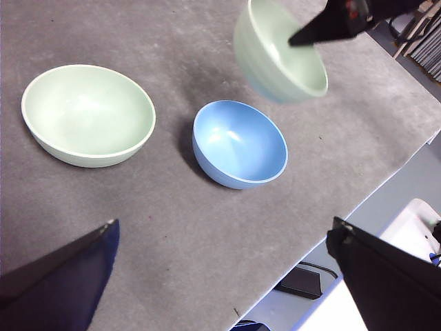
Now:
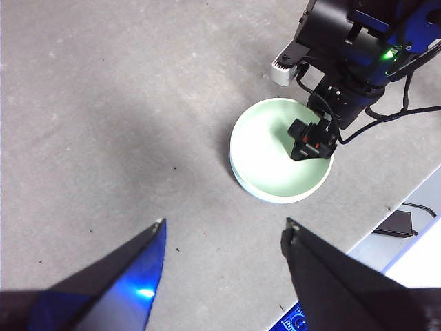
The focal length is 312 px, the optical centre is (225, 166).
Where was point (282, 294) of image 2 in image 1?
[237, 295]
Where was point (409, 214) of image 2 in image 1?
[318, 275]
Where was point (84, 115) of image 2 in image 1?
[14, 64]
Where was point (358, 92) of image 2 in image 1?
moved
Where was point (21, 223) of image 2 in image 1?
out of view
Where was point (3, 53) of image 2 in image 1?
out of view
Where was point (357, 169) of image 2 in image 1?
[308, 179]
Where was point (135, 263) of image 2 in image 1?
on the gripper
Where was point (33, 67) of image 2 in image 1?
out of view
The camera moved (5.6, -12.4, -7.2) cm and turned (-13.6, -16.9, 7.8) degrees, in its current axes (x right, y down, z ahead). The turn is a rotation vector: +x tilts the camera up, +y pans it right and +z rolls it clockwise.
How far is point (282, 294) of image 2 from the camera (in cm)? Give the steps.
Match in image 1: (237, 295)
Lens distortion: small
Without the rotation = (237, 295) rotated by (13.6, 16.9, -7.8) degrees = (342, 211)
Shift in y = 211 - 294 = -83 px
Pixels from centre = 211 - 166 = 45 px
Depth = (focal length × move down - pixels from centre × move ahead) / shift = (312 × (-12.4) - 45 × (-7.2)) / (-83) = (-3868.8 - (-324)) / (-83) = -3544.8 / (-83) = 42.7 cm
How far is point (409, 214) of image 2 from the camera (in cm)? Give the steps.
Match in image 1: (318, 275)
Lens distortion: small
Without the rotation = (318, 275) rotated by (13.6, 16.9, -7.8) degrees = (434, 185)
Shift in y = 185 - 214 = -29 px
Pixels from centre = 185 - 166 = 19 px
Depth = (focal length × move down - pixels from centre × move ahead) / shift = (312 × (-12.4) - 19 × (-7.2)) / (-29) = (-3868.8 - (-136.8)) / (-29) = -3732 / (-29) = 128.7 cm
